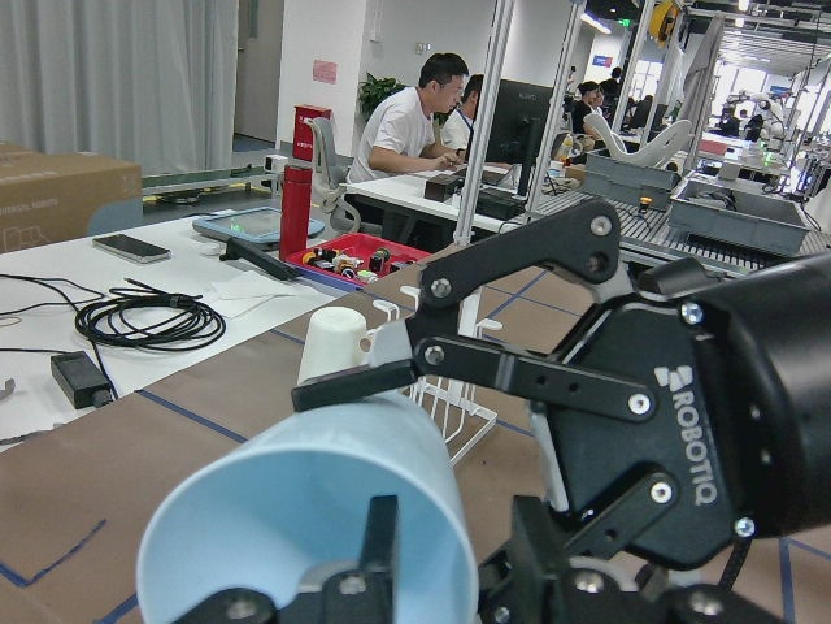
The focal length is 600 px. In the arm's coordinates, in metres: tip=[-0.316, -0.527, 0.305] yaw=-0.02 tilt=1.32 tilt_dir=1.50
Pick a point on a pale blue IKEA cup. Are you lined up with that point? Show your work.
Pale blue IKEA cup: pixel (275, 510)
Going straight down, the gripper lands at: (450, 595)
Gap right in the picture ≈ -0.056 m
Gap up in the picture ≈ 0.032 m
Picture right, in the arm's axes = (cos(yaw), sin(yaw)) = (cos(-0.02), sin(-0.02)) = (1.000, -0.020)
Picture up, in the arm's axes = (-sin(yaw), cos(yaw)) = (0.020, 1.000)
Move = gap right × picture right + gap up × picture up = -0.056 × (1.000, -0.020) + 0.032 × (0.020, 1.000) = (-0.055, 0.033) m
Target = tip + move = (-0.316, -0.527) + (-0.055, 0.033) = (-0.371, -0.494) m
Distance to move = √((-0.055)² + 0.033²) = 0.064 m
Lined up (within 0.02 m)? 0.064 ≥ 0.02, so no
